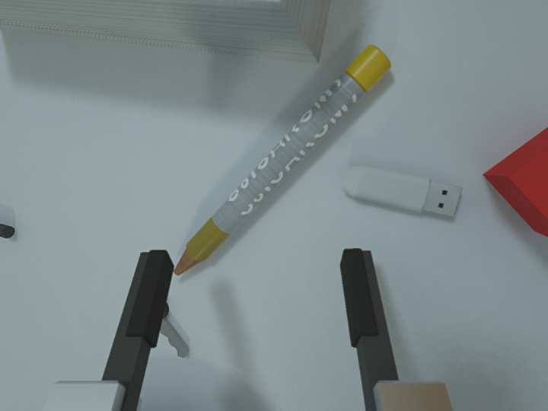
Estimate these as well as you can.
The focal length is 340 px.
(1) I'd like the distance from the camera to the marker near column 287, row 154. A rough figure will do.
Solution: 0.15 meters
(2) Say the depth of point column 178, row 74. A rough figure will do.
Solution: 0.17 meters
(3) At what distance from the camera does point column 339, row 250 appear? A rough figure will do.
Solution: 0.16 meters
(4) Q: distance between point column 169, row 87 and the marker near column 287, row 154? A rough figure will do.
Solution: 0.08 meters
